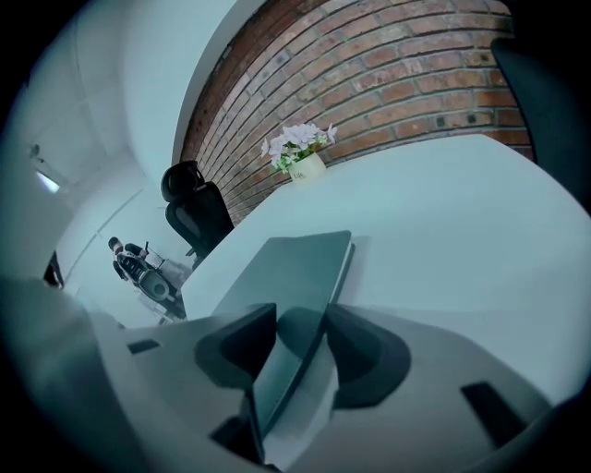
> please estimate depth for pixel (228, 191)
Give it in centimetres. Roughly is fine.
103 centimetres or so.
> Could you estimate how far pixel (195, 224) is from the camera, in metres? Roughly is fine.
About 0.60 metres.
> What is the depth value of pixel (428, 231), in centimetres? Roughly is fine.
Its depth is about 12 centimetres.
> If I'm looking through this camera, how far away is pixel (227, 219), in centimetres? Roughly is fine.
It's about 91 centimetres away.
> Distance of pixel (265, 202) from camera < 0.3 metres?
Nope
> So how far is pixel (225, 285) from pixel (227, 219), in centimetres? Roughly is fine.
I get 80 centimetres.
